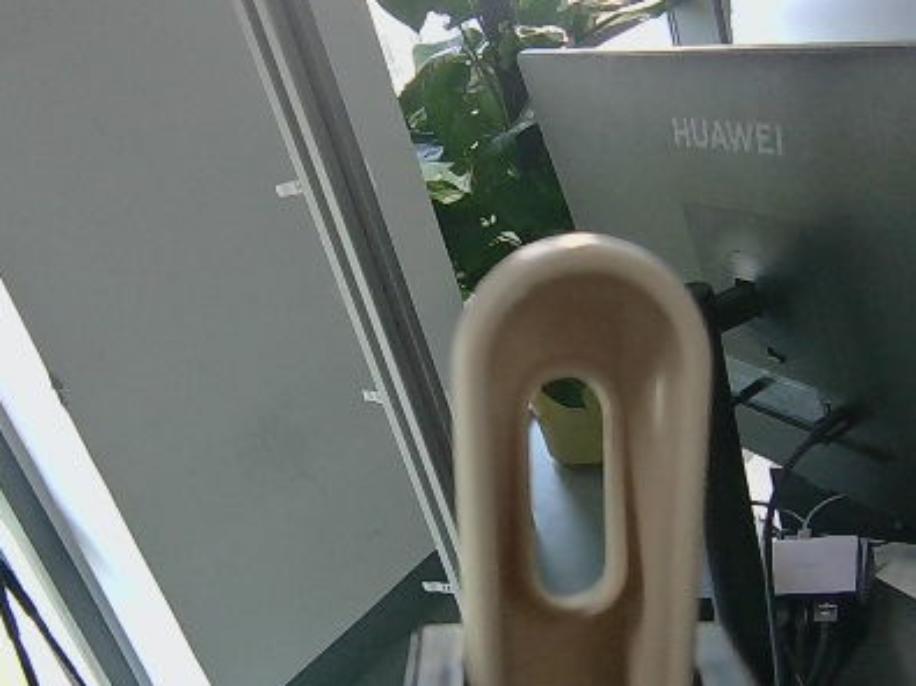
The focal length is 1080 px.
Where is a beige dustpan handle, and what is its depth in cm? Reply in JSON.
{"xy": [580, 682], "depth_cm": 14.2}
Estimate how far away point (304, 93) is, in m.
0.596
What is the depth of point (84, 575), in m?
1.987
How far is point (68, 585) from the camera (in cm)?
197.4
